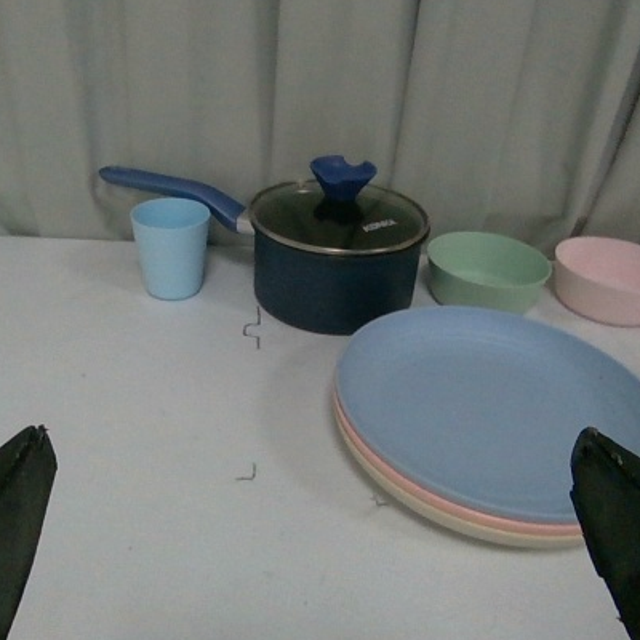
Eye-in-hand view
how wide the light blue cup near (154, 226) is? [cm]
6.4
